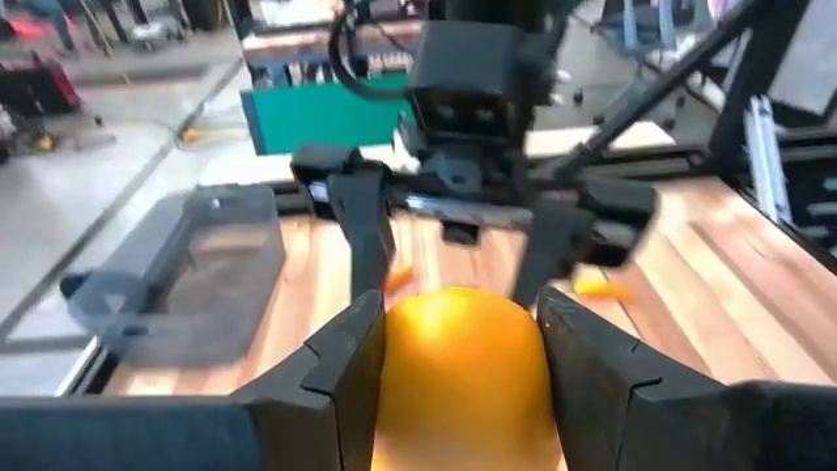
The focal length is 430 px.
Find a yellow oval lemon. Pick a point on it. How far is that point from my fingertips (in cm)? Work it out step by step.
Where the fingertips would meet: pixel (460, 313), depth ≈ 11.0 cm
Yellow oval lemon: pixel (466, 419), depth ≈ 8.4 cm
Forward = object depth - fingertip depth = 8.4 - 11.0 = -2.6 cm
Right of the fingertips ≈ -0.1 cm
Down from the fingertips ≈ 1.7 cm
Distance = √(forward² + right² + down²) = √((-2.6)² + (-0.1)² + 1.7²) = 3.1 cm
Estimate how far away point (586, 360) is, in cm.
7.5
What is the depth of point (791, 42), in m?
0.467
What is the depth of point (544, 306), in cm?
9.5
